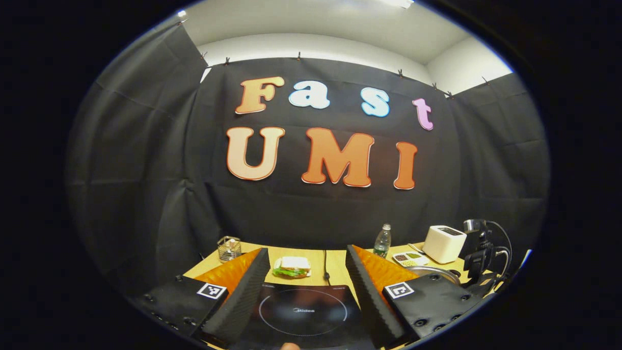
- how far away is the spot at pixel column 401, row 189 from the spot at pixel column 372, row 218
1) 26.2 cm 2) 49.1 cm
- 1
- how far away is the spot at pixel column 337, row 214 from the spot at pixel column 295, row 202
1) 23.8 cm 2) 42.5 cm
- 1
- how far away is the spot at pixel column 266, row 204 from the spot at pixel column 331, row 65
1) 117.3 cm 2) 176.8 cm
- 1
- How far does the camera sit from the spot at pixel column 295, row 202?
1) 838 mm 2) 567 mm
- 1
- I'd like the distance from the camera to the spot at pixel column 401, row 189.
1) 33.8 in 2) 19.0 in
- 1
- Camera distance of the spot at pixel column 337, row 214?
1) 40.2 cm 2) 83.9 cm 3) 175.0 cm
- 2
